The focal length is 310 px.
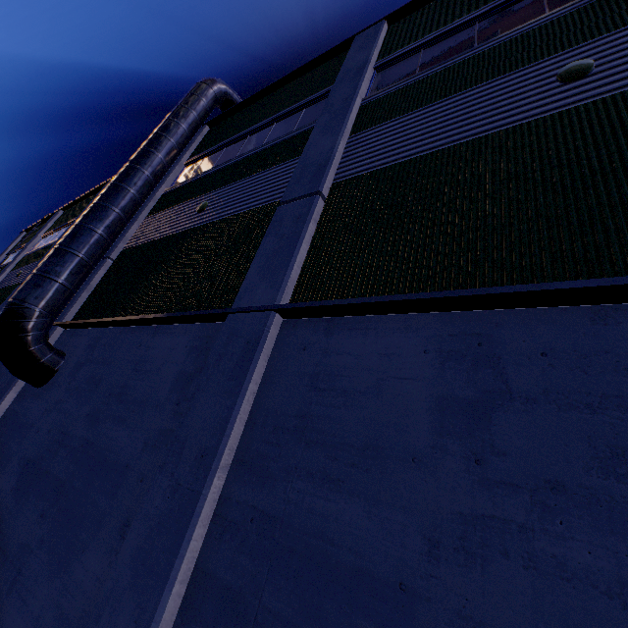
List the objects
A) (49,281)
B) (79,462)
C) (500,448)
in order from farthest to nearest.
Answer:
(49,281) → (79,462) → (500,448)

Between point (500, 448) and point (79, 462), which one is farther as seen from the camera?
point (79, 462)

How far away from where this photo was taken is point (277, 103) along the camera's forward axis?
10586 mm

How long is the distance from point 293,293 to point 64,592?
15.4ft

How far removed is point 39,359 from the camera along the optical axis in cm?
731

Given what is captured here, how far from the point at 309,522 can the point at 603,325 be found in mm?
3027

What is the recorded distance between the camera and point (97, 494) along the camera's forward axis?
4500mm

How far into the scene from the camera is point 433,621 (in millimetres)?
2131

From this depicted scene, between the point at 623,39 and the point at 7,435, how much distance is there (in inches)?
514

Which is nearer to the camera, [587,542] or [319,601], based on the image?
[587,542]

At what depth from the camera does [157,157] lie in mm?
9969

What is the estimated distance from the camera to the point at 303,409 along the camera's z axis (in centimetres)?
355

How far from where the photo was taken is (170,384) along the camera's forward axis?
5.06 m

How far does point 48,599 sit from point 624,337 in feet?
22.3

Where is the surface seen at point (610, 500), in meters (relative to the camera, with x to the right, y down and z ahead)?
(1.91, 1.21, 2.03)

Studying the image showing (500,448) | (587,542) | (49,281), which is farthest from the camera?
(49,281)

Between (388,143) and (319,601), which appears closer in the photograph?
(319,601)

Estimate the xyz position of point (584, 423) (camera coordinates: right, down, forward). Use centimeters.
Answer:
(198, 80, 229)

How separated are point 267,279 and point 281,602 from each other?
3.77 metres

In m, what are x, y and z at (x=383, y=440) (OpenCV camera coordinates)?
(0.65, 1.18, 2.94)

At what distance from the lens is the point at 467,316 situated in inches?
125

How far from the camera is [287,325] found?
4.44 metres

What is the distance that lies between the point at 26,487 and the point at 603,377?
27.3 ft
